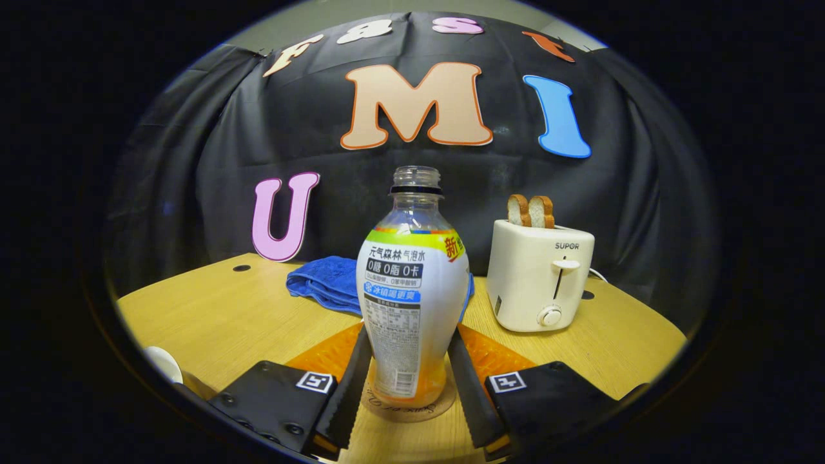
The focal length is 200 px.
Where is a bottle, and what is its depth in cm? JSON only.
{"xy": [414, 266], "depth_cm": 8.7}
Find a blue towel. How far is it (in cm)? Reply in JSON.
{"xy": [322, 281], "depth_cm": 36.9}
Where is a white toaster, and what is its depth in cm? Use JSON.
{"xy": [539, 256], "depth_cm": 21.5}
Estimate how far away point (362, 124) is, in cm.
45.1
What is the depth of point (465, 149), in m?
0.43
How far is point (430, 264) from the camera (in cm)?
8.8
